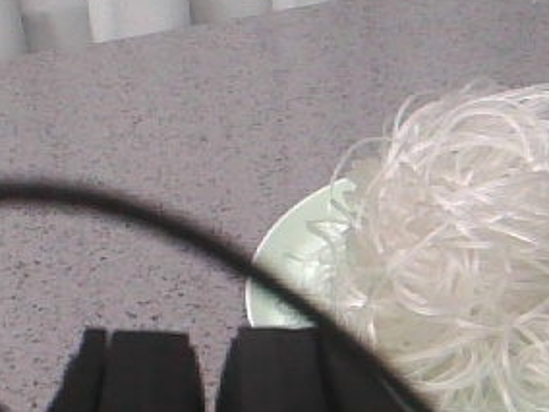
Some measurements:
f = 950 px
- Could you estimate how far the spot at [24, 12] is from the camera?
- Depth: 66.5 cm.
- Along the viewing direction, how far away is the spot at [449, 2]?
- That's 65.2 cm.
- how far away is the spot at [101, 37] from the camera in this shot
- Roughly 65.1 cm.
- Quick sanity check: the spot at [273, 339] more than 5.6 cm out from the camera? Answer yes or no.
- yes
